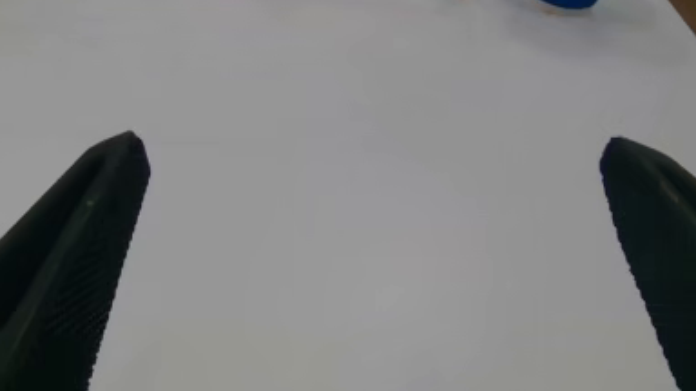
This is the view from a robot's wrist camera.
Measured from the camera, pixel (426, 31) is 44.5 centimeters away.
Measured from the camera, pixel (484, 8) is 48.3 centimeters away.
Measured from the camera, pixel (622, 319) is 28.0 centimeters away.
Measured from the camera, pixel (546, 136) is 37.1 centimeters away.
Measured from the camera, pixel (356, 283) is 27.5 centimeters away.
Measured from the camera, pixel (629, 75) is 43.6 centimeters away.
